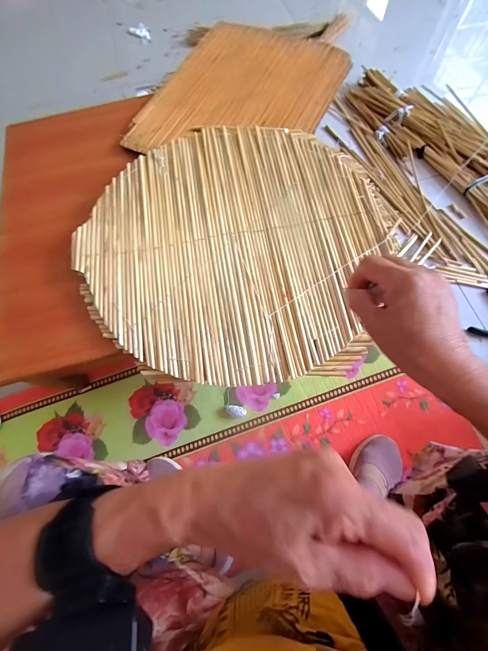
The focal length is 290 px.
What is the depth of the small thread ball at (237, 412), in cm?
68.1
